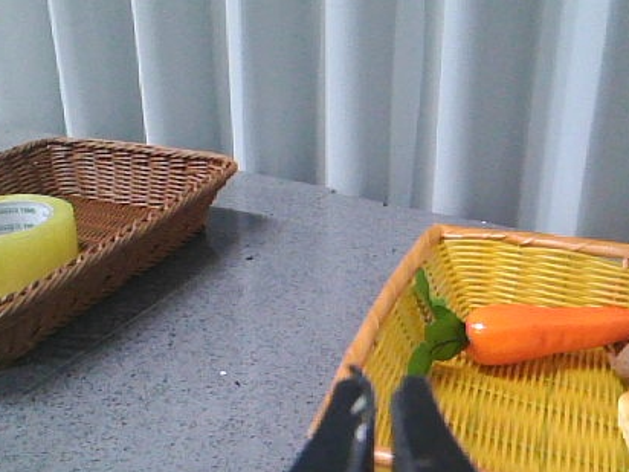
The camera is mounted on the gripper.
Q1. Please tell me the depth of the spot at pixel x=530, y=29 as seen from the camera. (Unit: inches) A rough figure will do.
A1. 28 in.

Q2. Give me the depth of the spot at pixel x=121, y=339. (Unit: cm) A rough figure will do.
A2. 57 cm.

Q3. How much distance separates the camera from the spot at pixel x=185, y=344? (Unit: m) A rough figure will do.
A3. 0.56 m.

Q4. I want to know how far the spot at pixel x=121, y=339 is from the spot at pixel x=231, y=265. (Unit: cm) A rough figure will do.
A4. 14 cm.

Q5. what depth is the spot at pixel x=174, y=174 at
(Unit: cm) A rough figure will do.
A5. 76 cm.

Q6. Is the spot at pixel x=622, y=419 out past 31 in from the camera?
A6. No.

